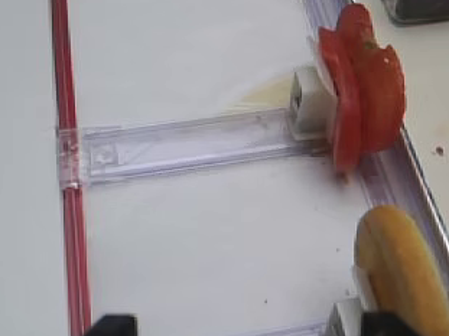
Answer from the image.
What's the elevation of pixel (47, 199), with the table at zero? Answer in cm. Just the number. 0.0
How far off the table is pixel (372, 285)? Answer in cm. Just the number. 4.9
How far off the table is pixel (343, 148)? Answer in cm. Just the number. 3.7
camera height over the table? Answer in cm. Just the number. 32.7
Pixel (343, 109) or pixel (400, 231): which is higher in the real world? pixel (400, 231)
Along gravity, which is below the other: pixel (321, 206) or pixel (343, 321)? pixel (321, 206)
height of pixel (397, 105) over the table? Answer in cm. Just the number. 5.9
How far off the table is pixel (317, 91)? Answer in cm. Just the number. 4.4
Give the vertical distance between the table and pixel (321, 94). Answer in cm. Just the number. 4.2
